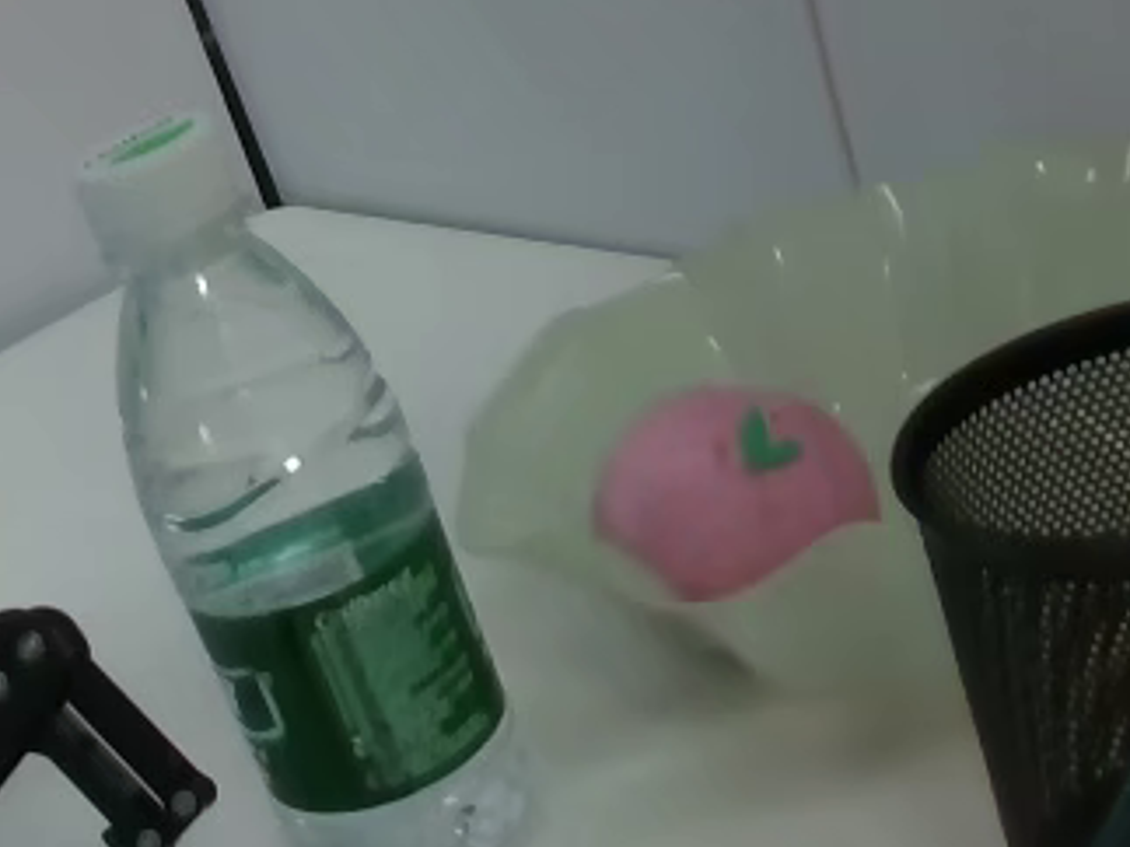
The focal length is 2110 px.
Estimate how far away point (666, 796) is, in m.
0.485
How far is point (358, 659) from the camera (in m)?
0.448
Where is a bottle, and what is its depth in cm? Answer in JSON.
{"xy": [274, 460], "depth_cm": 43.2}
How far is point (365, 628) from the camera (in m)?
0.446
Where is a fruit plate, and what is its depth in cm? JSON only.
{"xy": [834, 309], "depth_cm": 59.7}
